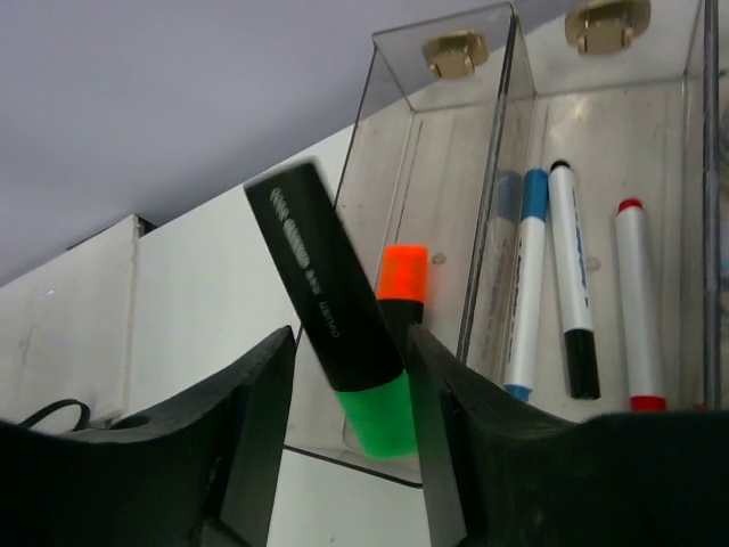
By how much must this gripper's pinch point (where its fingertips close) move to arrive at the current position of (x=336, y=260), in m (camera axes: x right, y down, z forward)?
(-0.004, -0.024, -0.018)

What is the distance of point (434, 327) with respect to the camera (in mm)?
244

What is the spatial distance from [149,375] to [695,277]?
33.6cm

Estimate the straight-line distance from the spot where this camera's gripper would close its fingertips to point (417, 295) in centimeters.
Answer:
9.6

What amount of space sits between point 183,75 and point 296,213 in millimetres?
238

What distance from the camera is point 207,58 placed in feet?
0.976

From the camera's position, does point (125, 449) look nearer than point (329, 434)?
Yes

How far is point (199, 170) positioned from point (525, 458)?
1.267 ft

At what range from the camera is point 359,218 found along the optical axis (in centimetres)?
24.8

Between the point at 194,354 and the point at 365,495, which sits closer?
the point at 365,495

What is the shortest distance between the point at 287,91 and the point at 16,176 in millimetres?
232

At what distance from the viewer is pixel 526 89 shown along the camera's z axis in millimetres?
246

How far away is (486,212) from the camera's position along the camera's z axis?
7.43 inches

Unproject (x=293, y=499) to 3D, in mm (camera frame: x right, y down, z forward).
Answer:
(-40, 121, 244)

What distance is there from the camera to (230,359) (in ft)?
0.982

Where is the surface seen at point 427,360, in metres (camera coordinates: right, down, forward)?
(0.015, 0.020, 0.108)

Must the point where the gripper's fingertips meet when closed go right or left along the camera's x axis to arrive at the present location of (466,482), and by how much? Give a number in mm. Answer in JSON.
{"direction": "right", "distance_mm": 20}

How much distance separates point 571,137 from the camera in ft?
0.819

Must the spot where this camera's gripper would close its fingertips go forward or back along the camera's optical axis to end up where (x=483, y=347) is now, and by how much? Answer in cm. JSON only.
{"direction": "forward", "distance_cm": 5.0}

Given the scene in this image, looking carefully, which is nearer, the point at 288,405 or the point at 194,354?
the point at 288,405

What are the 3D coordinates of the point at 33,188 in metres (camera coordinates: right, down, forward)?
(-0.279, -0.074, 0.372)

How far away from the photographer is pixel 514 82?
0.723ft

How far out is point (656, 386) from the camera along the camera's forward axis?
0.601 feet

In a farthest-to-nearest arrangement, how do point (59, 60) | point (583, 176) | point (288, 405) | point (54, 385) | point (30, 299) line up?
point (30, 299) → point (54, 385) → point (59, 60) → point (583, 176) → point (288, 405)

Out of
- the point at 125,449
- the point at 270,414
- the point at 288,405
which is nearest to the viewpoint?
the point at 125,449

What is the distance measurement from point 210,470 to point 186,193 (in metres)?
0.370

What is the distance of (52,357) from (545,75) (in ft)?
1.414
